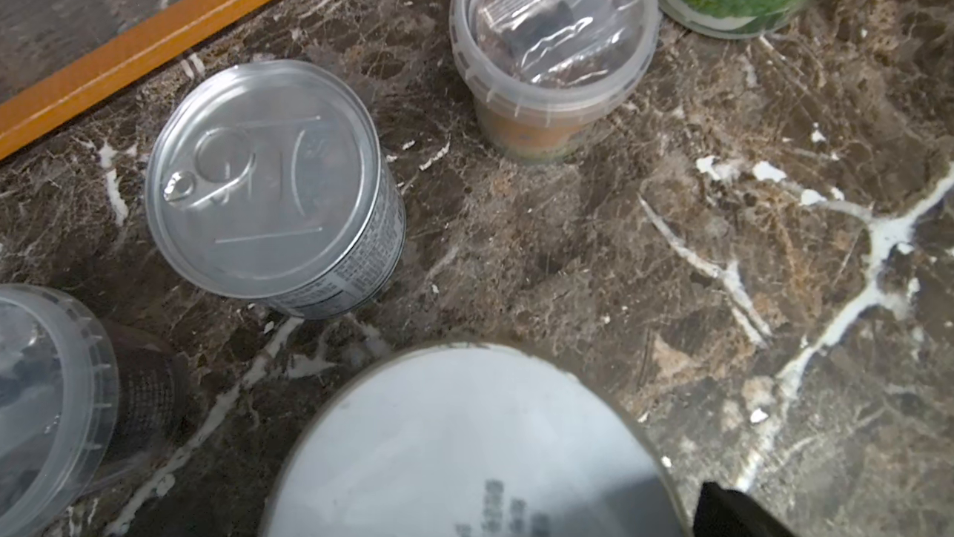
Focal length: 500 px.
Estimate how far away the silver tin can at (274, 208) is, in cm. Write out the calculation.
Actual size: about 7.4 cm
Endpoints: (248, 299), (316, 66)
Size in pixels = sqrt((316 - 248)^2 + (299 - 66)^2) = 243 px
Depth = focal length * actual size / size in pixels = 500 * 7.4 / 243 = 15.2 cm
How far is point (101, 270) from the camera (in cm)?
21.5
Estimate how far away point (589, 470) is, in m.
0.097
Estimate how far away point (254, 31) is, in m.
0.242
